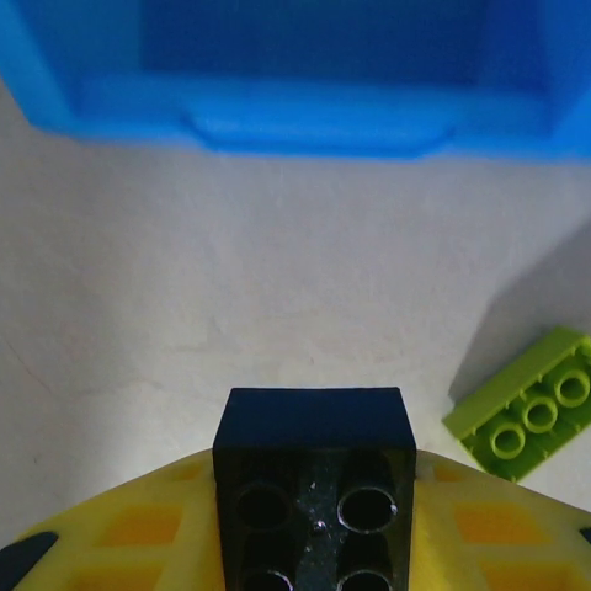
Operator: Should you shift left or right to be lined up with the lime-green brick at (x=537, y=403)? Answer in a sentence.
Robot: Compared with the jaws, the lime-green brick at (x=537, y=403) is off to the right.
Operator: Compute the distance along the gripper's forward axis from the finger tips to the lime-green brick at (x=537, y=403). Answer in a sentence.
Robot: Only counting the approach direction, the lime-green brick at (x=537, y=403) is forward of the fingertip plane by 8.0cm.
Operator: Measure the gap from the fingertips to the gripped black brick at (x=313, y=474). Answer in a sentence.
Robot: Distance from the claw tips to the gripped black brick at (x=313, y=474) is estimated at 1.9cm.
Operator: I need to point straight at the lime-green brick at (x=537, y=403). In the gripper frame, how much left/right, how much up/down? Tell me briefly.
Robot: Move 8.6cm to the right and 4.6cm down.
